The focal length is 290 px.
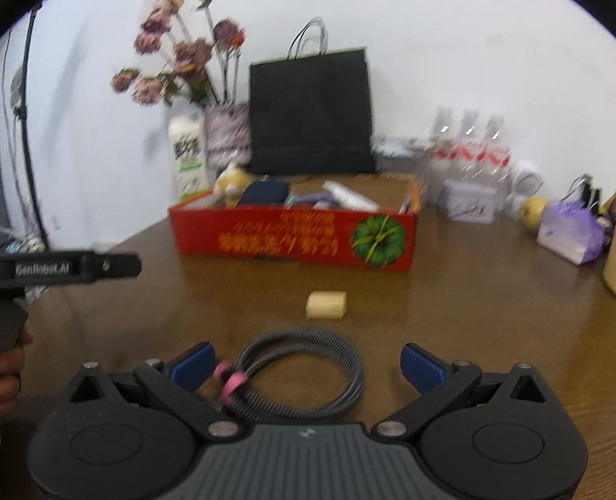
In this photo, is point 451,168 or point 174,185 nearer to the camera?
point 451,168

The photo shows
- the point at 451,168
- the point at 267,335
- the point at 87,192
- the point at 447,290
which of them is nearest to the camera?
the point at 267,335

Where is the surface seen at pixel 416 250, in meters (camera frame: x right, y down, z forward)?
(0.141, -0.035, 0.356)

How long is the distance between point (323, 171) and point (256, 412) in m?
0.481

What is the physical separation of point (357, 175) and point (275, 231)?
273 millimetres

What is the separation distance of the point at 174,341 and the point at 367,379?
0.526 ft

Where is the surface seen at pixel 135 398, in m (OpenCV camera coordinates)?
(-0.056, 0.039, 0.074)

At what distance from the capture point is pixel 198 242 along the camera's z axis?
368mm

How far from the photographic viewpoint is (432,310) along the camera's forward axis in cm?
24.2

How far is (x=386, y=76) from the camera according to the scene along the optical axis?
1.624ft

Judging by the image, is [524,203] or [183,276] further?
[524,203]

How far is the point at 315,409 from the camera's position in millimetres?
157

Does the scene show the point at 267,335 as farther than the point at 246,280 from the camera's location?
No

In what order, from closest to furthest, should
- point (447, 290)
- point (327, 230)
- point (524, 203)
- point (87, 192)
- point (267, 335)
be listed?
point (267, 335) → point (447, 290) → point (327, 230) → point (524, 203) → point (87, 192)

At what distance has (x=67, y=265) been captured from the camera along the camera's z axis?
124 mm

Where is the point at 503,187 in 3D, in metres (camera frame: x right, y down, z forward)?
(0.420, -0.195, 0.491)

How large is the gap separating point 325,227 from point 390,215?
70 millimetres

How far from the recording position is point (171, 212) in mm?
356

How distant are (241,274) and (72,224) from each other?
132.6cm

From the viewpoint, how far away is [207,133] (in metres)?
0.547

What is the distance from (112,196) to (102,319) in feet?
2.887

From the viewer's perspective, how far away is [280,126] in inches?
20.31

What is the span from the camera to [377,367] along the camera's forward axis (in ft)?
0.619
